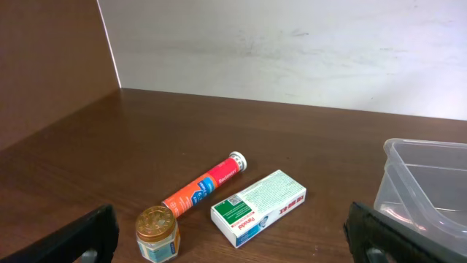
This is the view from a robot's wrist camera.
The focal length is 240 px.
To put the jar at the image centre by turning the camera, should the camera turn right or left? left
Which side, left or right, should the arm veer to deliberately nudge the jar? left
